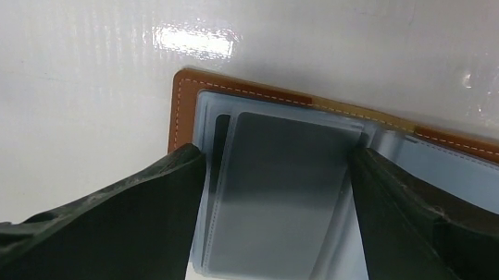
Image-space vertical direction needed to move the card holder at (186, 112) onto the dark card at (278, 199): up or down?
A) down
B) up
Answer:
A)
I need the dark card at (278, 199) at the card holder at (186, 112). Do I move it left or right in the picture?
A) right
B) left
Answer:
B)
